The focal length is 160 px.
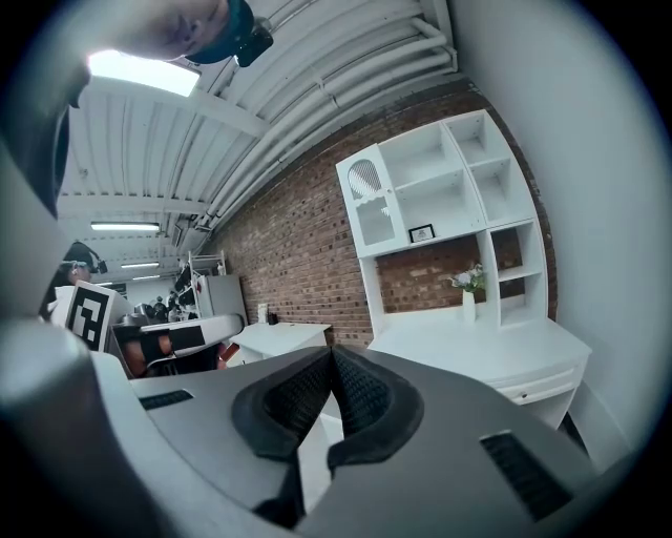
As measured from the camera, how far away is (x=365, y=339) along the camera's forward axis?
1.257 m

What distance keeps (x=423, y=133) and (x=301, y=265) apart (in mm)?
1440

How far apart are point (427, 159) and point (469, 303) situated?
3.103 feet

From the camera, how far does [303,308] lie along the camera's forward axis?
5.207 ft

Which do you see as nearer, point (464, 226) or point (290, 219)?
point (464, 226)

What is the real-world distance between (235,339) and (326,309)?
95.8cm

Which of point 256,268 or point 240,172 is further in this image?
point 256,268

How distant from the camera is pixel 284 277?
1.719m

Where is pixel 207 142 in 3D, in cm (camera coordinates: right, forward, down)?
(-143.3, 120.9, -138.4)

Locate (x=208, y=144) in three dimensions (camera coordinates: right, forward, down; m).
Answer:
(-1.442, 1.242, -1.380)

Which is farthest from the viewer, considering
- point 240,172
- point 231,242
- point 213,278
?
point 231,242

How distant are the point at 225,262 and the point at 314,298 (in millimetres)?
2136

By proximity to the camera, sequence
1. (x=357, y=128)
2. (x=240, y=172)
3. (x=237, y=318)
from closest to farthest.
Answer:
(x=237, y=318) < (x=357, y=128) < (x=240, y=172)

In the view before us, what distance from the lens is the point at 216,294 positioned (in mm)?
1817

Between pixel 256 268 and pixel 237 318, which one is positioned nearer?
pixel 237 318

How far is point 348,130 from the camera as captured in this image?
1.206 metres

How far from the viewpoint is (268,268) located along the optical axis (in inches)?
73.13

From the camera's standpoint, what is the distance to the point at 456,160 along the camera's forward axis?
2.066 feet

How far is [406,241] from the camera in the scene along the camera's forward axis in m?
0.762

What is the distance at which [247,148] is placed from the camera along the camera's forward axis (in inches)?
60.37

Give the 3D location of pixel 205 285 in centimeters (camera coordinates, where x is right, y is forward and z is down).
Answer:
(-169.7, 172.5, 25.7)

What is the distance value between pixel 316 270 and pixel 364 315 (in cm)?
59.8

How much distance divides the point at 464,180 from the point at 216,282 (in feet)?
8.753
